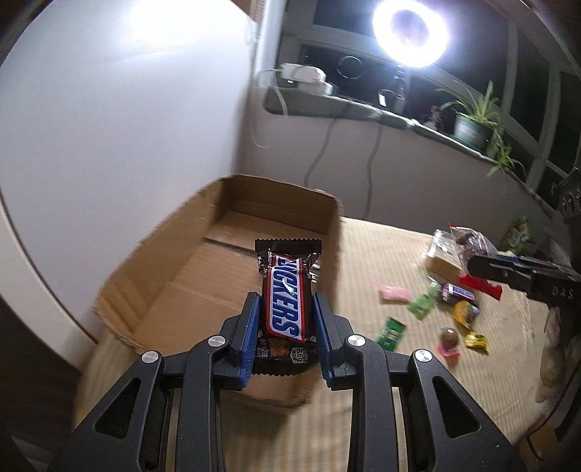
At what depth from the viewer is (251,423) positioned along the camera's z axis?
0.402 ft

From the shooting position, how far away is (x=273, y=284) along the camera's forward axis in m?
0.114

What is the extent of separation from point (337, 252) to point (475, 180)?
74.4 cm

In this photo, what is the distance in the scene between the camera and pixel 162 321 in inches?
6.77

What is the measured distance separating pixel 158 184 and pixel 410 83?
143.6cm

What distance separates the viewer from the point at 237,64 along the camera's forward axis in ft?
1.286

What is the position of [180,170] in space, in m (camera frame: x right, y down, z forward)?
(-0.172, -0.105, 0.313)

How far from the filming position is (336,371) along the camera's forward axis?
0.065m

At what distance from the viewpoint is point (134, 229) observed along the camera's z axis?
0.223m

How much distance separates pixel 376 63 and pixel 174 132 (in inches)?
54.68

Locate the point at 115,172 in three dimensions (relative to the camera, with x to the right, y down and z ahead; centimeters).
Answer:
(-17.7, -6.6, 17.0)

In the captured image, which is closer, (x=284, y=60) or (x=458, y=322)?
(x=458, y=322)

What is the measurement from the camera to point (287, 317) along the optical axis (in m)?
0.103

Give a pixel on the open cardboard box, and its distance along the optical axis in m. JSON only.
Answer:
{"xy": [174, 275], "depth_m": 0.217}

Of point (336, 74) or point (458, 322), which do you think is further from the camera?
point (336, 74)

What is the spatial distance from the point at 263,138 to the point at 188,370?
0.619m

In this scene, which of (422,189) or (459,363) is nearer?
(459,363)

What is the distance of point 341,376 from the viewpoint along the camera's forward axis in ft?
0.207
